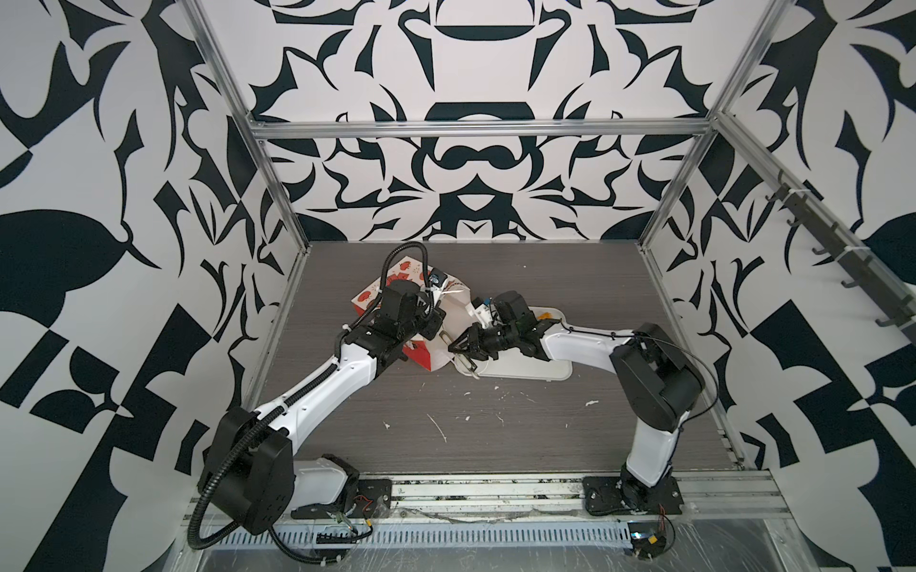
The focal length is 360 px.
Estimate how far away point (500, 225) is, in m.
1.225
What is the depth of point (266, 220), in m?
1.063
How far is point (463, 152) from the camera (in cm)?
102.9
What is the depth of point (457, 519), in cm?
73.2
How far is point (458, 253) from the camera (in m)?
1.265
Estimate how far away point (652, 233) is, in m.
1.216
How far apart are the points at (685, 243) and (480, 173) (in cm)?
63.9
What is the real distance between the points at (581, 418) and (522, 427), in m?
0.144
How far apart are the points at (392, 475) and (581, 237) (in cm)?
94.7
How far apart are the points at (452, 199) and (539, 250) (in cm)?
36.0
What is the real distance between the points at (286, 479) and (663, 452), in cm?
54.9
